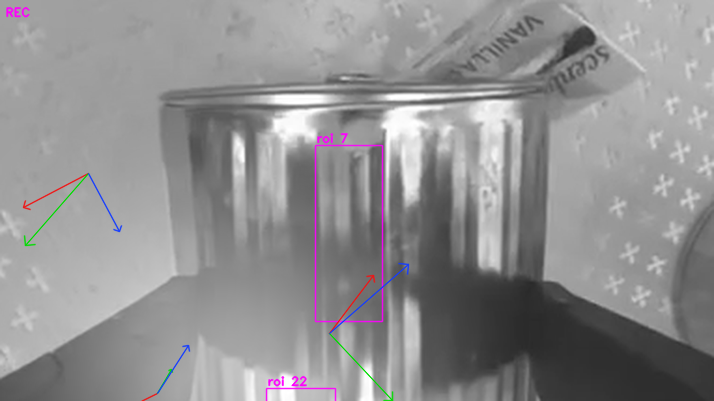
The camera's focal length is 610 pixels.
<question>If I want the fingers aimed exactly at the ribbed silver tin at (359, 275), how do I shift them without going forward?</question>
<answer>Left 0.2 centimetres, then up 1.5 centimetres.</answer>
